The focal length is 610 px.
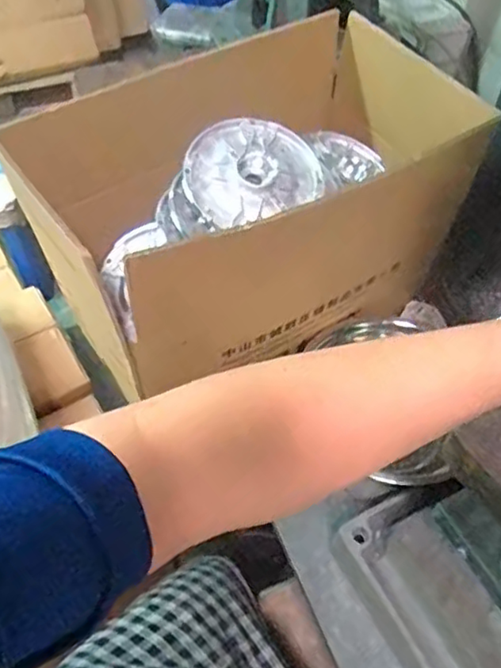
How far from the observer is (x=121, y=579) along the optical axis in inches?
11.12

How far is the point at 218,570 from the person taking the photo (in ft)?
2.389

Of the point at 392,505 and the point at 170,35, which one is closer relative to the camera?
the point at 392,505

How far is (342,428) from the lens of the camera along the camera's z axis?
0.325m

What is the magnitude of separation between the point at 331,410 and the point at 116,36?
228.1cm

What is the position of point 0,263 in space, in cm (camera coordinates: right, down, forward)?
(-54.9, -15.5, 135.4)

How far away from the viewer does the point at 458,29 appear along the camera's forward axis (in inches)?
55.48

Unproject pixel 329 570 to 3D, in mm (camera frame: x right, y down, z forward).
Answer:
(84, 252, 654)

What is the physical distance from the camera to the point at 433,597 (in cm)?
58.8

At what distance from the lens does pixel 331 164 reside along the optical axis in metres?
0.671

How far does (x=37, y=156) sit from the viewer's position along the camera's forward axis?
0.688 meters

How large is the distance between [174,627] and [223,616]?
0.249 feet

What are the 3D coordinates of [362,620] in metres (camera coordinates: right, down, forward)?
(0.114, 0.291, 0.623)

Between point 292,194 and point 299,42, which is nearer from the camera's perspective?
point 292,194

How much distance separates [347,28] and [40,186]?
0.420 m

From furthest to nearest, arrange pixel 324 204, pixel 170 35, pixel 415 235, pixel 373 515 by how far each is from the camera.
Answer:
pixel 170 35 → pixel 415 235 → pixel 373 515 → pixel 324 204

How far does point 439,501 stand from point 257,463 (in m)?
0.388

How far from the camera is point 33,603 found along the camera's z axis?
0.247 m

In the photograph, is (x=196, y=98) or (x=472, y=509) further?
(x=196, y=98)

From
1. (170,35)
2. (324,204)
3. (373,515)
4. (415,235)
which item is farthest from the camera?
(170,35)

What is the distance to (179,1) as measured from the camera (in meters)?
2.098

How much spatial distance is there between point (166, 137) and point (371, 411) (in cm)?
56.2

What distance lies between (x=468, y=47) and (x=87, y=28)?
4.313ft
